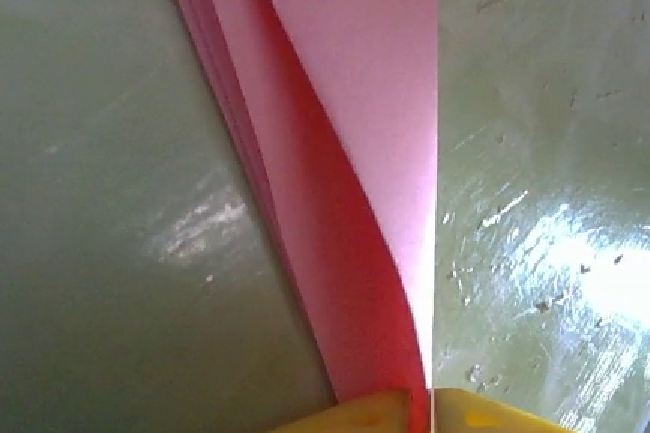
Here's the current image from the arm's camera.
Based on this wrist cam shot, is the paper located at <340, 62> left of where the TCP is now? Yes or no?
Yes.
